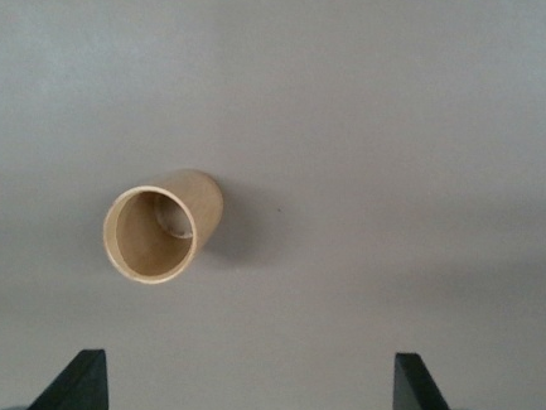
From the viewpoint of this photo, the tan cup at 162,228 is 20.1 in away.
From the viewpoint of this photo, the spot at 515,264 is 20.2 in away.
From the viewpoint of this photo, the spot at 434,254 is 20.3 in away.
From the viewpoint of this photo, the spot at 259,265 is 20.9 in away.
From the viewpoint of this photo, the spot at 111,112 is 19.9 in away.
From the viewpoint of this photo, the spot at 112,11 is 19.0 in away.
